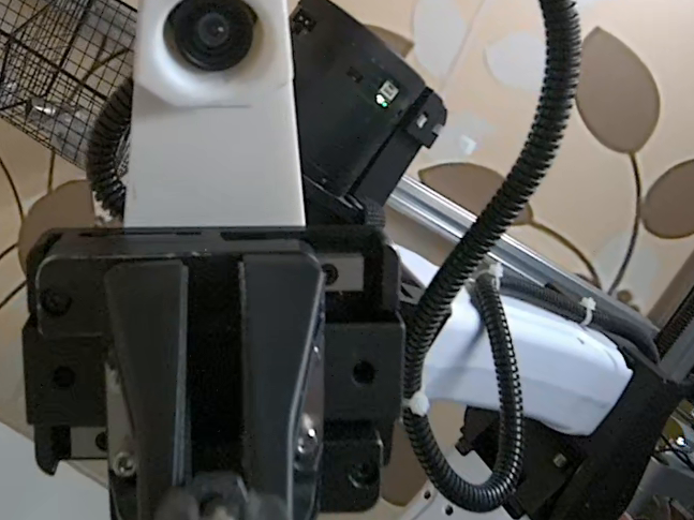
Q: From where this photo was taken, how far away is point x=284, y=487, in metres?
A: 0.136 m
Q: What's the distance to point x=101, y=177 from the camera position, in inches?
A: 8.5 in
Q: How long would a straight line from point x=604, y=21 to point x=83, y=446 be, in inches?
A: 25.1 in
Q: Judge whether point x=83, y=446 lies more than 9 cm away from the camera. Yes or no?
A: yes
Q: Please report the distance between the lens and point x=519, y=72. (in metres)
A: 0.706 m
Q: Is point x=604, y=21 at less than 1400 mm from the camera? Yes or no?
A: yes
